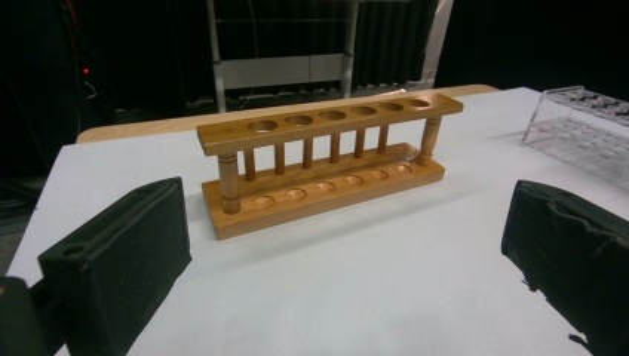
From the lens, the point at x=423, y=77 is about 2.8 m away.
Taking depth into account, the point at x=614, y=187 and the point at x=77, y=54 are 2.1 m apart.
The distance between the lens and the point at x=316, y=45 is 2.2 m.
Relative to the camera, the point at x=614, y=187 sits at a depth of 0.3 m.
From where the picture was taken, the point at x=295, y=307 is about 0.2 m away.
